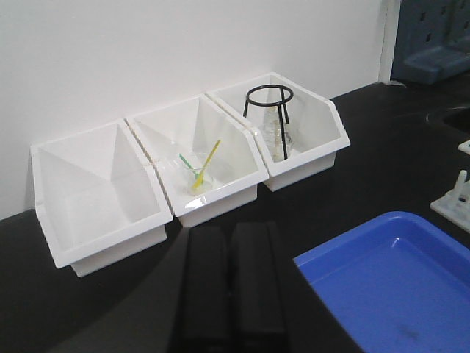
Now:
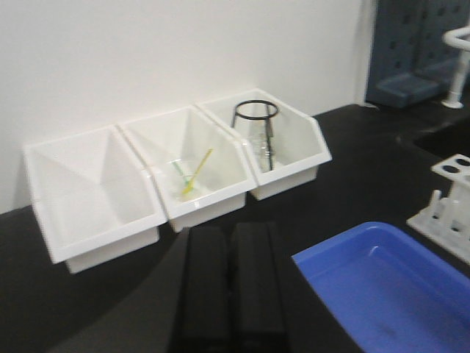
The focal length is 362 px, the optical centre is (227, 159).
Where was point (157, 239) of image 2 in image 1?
[165, 237]
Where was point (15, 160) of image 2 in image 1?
[25, 160]
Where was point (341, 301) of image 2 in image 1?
[359, 300]
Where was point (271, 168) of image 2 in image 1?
[286, 157]
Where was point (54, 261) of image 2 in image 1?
[58, 265]
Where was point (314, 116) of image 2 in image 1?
[333, 99]
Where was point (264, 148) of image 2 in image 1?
[278, 135]
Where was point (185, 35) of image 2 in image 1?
[188, 21]
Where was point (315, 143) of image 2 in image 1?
[333, 127]
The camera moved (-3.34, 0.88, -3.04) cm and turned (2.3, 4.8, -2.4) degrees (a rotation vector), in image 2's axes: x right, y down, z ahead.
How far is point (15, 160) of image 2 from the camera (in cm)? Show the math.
Match in image 1: (25, 160)
Lens distortion: small
With the camera's turn undone = (25, 160) rotated by (-2.3, -4.8, 2.4) degrees = (-17, 165)
Disparity in x = -17 - 15 = -32 px
Pixels from centre = -17 - 227 = -244 px
Depth = (focal length × move right - pixels from centre × move ahead) / disparity = (362 × (-3.34) - (-244) × (-3.04)) / (-32) = (-1209.08 - 741.76) / (-32) = -1950.84 / (-32) = 61.0 cm
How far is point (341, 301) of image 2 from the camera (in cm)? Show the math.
Match in image 1: (359, 300)
Lens distortion: small
With the camera's turn undone = (359, 300) rotated by (-2.3, -4.8, 2.4) degrees = (321, 318)
Disparity in x = 321 - 341 = -20 px
Pixels from centre = 321 - 227 = 94 px
Depth = (focal length × move right - pixels from centre × move ahead) / disparity = (362 × (-3.34) - 94 × (-3.04)) / (-20) = (-1209.08 - (-285.76)) / (-20) = -923.32 / (-20) = 46.2 cm
